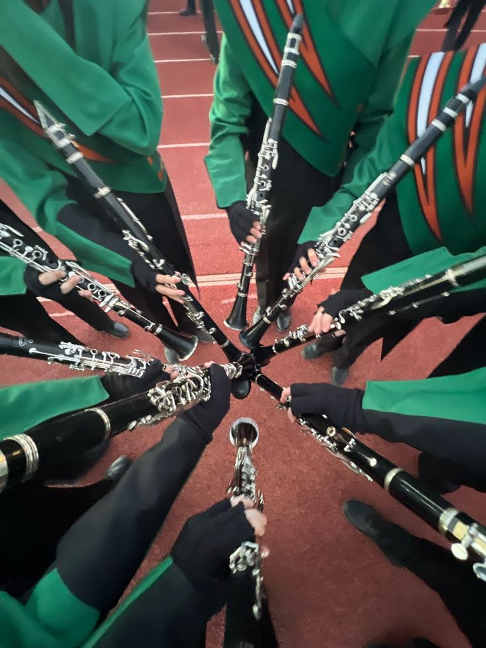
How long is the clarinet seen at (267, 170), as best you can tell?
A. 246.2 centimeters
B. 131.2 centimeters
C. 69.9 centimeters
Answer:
C.
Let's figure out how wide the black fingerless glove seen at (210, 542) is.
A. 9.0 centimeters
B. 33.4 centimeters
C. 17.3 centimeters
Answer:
A.
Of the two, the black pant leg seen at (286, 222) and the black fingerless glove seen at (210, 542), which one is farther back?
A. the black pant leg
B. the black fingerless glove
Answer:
A.
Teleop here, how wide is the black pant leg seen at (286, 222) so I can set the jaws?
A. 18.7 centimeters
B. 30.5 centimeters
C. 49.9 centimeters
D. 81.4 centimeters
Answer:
A.
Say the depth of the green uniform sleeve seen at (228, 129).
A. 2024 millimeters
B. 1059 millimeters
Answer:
B.
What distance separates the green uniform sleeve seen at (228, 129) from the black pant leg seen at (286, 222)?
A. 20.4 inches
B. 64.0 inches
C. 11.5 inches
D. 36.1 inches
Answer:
C.
